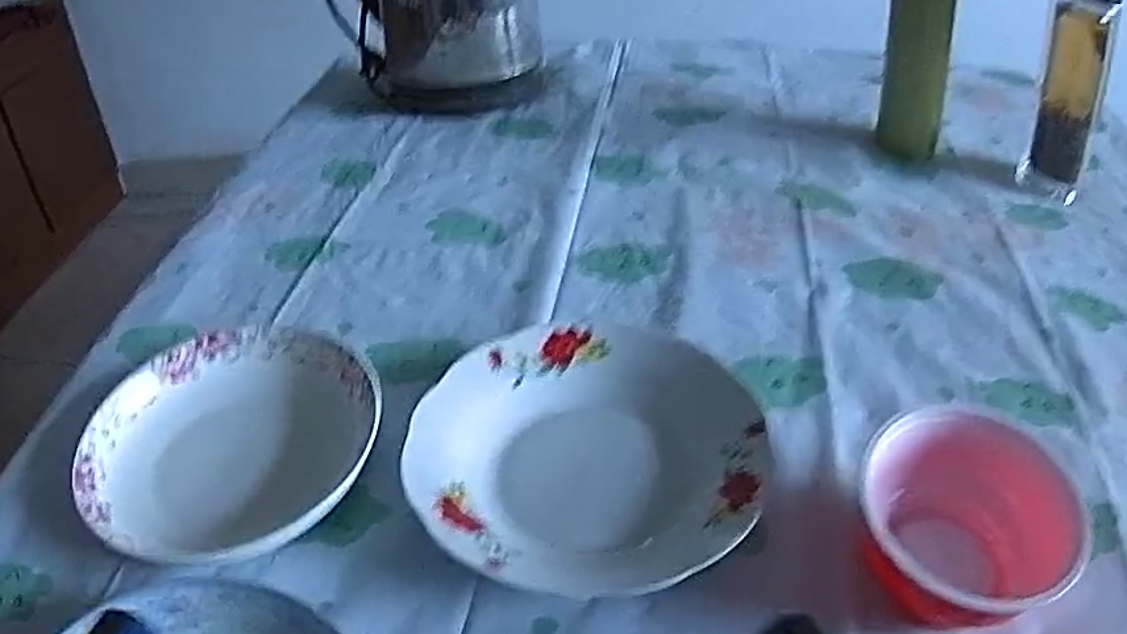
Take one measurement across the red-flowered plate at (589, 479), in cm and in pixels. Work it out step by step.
Real size ~ 17.5 cm
Edges: (399, 457), (769, 464)
Size in pixels = sqrt((769 - 399)**2 + (464 - 457)**2) = 370 px
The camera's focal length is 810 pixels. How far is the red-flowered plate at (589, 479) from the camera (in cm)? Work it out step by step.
Distance = focal length * real size / size in pixels = 810 * 17.5 / 370 = 38.3 cm
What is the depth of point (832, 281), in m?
0.489
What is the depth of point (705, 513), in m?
0.354
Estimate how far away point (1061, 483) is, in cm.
29.1
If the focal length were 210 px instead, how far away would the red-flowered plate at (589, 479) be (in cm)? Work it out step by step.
Distance = focal length * real size / size in pixels = 210 * 17.5 / 370 = 9.9 cm
